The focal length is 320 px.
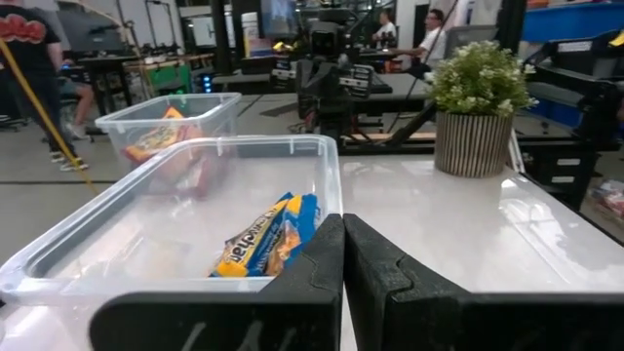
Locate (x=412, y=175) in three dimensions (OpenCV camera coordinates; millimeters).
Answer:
(191, -5, 611)

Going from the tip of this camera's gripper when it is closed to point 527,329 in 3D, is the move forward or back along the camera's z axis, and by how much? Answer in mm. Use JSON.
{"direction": "back", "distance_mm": 74}

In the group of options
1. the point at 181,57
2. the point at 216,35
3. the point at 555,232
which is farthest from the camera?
the point at 181,57

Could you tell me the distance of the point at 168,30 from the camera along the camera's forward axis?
14.806 ft

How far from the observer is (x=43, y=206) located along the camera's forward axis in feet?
7.95

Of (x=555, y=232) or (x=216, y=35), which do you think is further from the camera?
(x=216, y=35)

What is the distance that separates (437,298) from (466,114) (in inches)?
22.83

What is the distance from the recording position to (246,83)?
106.3 cm

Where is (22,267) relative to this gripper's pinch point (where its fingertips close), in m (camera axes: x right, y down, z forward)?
(-0.165, 0.028, 0.056)

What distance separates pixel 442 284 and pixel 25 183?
3846 mm

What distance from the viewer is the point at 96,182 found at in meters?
2.77

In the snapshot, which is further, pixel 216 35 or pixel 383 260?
pixel 216 35

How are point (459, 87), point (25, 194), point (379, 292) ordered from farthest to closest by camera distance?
point (25, 194) > point (459, 87) > point (379, 292)

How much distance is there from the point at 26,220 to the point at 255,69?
7.417 feet

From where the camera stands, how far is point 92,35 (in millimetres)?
3744

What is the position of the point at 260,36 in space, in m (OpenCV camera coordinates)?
(-0.164, -0.434, 0.960)

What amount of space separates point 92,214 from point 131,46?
15.618 feet

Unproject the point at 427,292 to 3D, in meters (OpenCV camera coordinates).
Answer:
(0.021, 0.021, 0.057)

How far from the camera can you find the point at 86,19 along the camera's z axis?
3686 mm

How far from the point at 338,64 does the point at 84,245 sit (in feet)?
1.44

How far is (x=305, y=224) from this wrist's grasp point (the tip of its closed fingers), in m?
0.17

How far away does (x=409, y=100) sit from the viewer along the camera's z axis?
3.343 feet

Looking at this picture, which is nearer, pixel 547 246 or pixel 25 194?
pixel 547 246

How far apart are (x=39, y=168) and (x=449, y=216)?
4.09 meters

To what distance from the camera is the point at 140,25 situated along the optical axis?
4283 millimetres

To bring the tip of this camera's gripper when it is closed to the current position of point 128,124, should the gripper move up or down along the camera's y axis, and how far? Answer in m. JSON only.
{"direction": "up", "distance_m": 0.103}

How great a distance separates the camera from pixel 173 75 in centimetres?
443.9
